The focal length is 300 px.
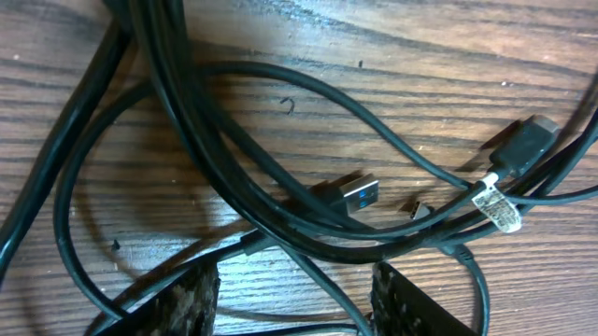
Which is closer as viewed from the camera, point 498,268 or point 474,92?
point 474,92

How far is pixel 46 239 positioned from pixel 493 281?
0.183m

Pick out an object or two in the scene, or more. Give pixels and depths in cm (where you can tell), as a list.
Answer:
- silver USB plug (360, 190): 10.4 cm
- cables (234, 140)
- black plug (528, 143): 11.0 cm
- white label (495, 205): 10.7 cm

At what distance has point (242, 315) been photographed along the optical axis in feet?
0.388

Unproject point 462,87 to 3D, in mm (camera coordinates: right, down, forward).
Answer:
(57, -29, 106)

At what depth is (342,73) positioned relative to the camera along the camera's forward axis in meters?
0.094

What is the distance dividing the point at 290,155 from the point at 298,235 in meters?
0.027

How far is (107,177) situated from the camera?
89 millimetres

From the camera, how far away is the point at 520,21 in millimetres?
102

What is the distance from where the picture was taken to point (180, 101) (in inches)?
3.11

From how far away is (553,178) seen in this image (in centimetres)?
12.3

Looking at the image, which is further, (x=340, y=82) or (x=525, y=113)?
(x=525, y=113)

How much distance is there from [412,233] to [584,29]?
0.096 metres

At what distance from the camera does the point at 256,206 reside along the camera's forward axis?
0.312 ft

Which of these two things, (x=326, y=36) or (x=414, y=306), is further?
(x=326, y=36)

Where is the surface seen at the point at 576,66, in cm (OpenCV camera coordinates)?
(10.4, -3.9, 11.4)

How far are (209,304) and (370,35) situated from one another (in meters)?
0.093

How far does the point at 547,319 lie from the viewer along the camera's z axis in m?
0.169
